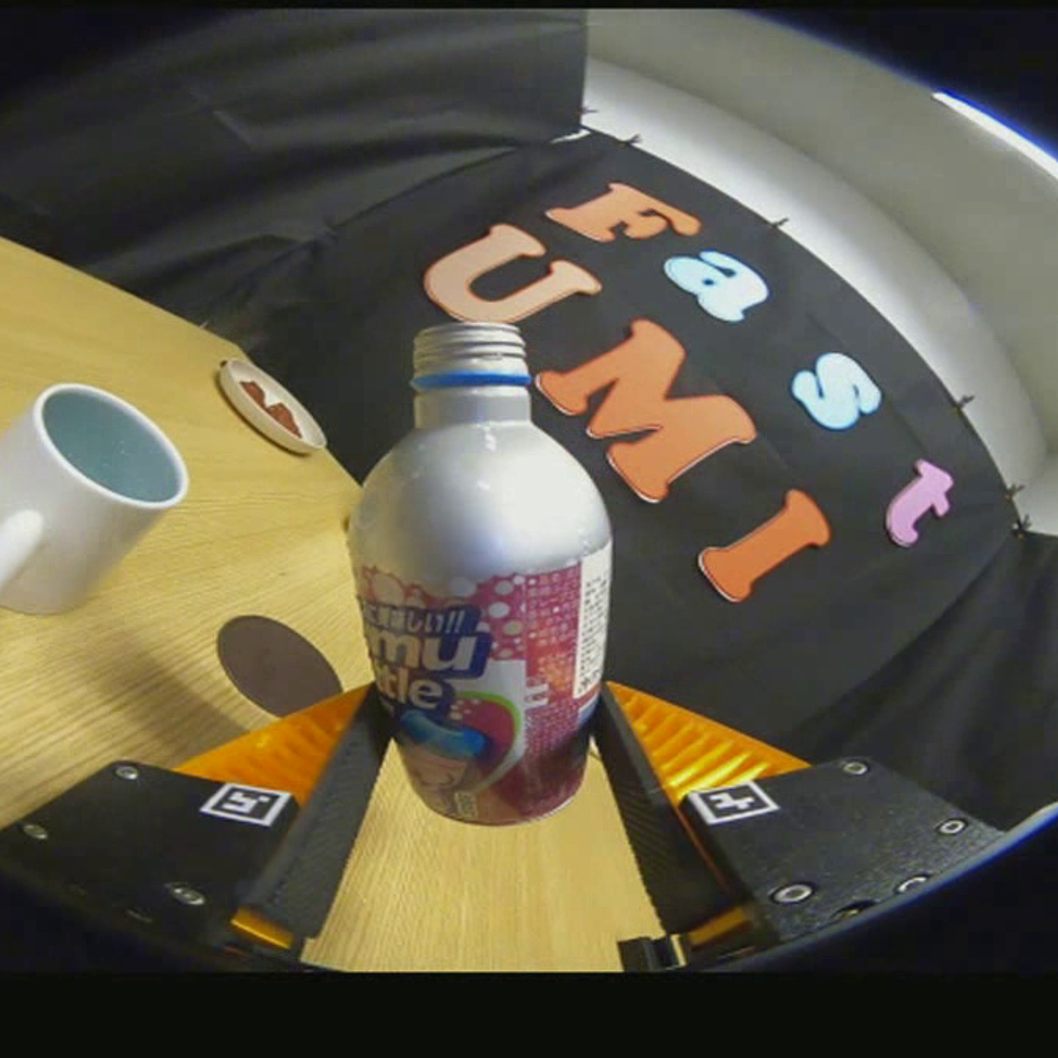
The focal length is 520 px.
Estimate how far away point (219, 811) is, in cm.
6.8
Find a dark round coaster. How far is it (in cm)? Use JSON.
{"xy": [279, 669], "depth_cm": 31.5}
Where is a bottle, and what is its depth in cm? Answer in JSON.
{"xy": [482, 528], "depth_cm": 10.3}
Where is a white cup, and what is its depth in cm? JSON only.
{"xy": [76, 480], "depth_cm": 13.0}
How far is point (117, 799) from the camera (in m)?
0.063
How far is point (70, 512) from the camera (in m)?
0.137
